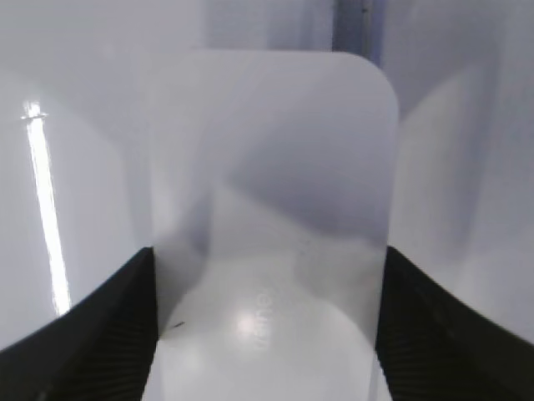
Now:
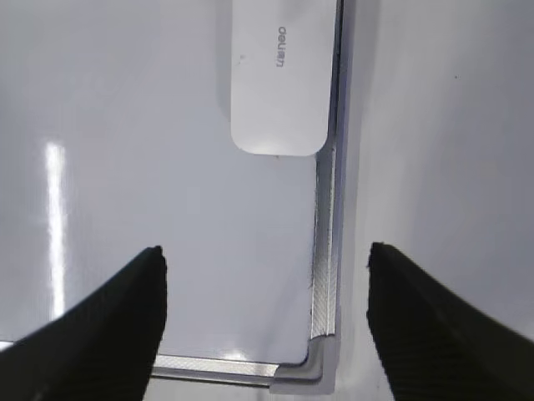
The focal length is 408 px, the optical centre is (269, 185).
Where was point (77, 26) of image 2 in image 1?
out of view
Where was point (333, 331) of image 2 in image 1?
out of view
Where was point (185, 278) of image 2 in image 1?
out of view
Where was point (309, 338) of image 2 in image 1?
out of view
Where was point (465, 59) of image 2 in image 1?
out of view
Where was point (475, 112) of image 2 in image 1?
out of view
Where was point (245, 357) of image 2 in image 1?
out of view
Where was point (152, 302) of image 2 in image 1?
on the gripper
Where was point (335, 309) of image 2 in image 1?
out of view
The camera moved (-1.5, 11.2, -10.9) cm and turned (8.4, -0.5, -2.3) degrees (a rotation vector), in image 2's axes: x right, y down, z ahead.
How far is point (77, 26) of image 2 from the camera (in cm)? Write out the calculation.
Same point in image 1: out of view, so can't triangulate
Depth: about 29.3 cm
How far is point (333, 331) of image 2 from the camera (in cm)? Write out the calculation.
Same point in image 1: out of view, so can't triangulate
Depth: about 29.8 cm
